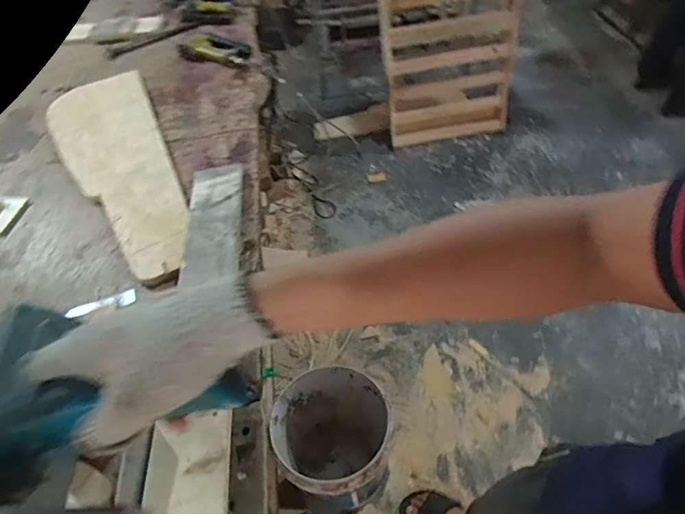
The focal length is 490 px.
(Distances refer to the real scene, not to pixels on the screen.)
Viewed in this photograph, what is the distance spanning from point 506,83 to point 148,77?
4.723 feet

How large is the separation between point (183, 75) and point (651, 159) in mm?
1689

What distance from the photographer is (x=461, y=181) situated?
195.4 cm

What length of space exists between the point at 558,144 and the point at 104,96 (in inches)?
66.15

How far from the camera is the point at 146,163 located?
3.489 ft

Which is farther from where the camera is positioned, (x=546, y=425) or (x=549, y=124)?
(x=549, y=124)

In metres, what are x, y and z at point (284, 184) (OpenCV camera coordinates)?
(-0.235, -0.296, 1.981)

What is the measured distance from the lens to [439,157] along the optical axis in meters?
2.072

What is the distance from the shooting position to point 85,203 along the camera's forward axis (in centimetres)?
100.9

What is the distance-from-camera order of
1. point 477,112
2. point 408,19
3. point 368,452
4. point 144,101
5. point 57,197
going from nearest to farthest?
point 57,197 < point 144,101 < point 368,452 < point 477,112 < point 408,19

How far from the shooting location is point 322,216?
1938 mm

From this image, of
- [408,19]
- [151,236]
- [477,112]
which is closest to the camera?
[151,236]

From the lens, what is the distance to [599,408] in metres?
1.306

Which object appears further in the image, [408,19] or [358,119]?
[408,19]

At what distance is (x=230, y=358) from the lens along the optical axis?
0.285 m

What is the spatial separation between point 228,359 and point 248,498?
1.465 feet

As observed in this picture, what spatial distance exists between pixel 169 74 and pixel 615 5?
7.215 feet

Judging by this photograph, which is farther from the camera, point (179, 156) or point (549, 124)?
point (549, 124)

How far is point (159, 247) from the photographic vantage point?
914mm

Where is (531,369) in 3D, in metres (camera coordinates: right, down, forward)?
(0.557, 0.331, 1.435)

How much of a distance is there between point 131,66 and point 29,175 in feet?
1.440

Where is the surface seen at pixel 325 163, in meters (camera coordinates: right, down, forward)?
(-0.071, -0.398, 2.076)

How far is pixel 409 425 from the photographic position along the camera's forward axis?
4.524 feet
